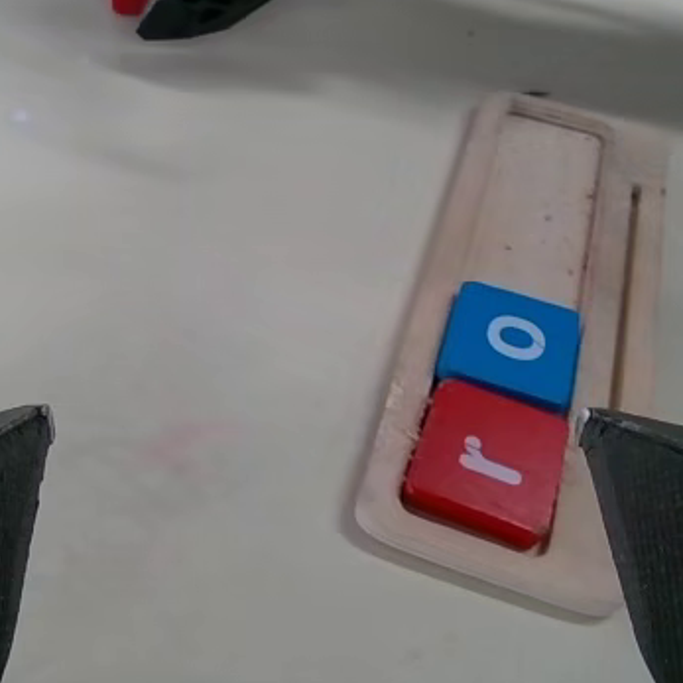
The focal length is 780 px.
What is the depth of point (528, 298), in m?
0.190
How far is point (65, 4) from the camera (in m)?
0.280
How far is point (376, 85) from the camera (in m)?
0.258
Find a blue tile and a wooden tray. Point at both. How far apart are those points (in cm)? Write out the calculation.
Blue tile: pixel (510, 341), depth ~ 18.1 cm
Wooden tray: pixel (550, 217), depth ~ 21.8 cm
Difference in the image plane ~ 4.4 cm
Depth difference = 21.8 - 18.1 = 3.7 cm
Straight-line distance = sqrt(difference in the image plane**2 + depth difference**2) = sqrt(4.4**2 + 3.7**2) = 5.7 cm
